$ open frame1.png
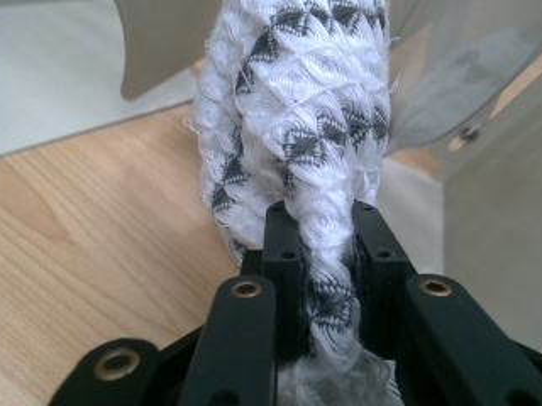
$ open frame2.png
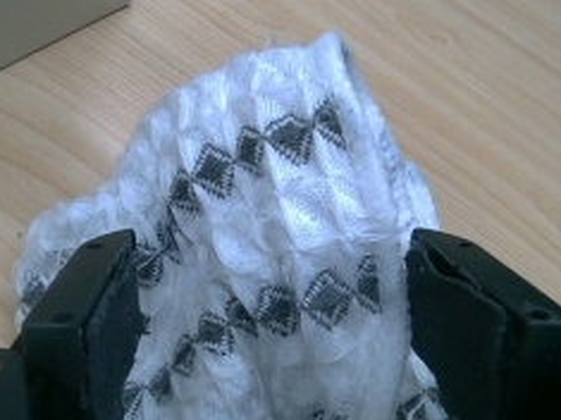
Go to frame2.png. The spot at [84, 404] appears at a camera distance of 7 centimeters.
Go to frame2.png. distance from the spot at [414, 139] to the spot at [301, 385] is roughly 14 centimeters
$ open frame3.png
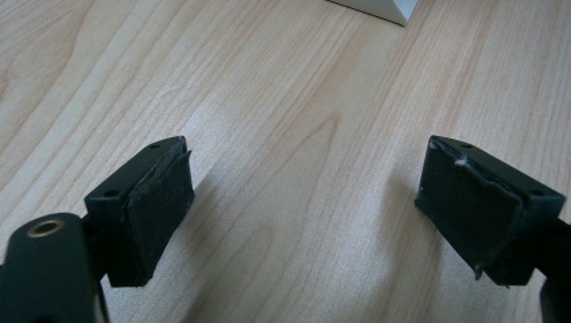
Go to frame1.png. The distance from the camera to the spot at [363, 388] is 8 centimeters.
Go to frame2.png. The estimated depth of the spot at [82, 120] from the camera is 17 centimeters.
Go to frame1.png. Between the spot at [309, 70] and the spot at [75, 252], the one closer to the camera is the spot at [309, 70].
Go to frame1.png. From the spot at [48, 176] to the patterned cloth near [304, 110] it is 11 centimeters.
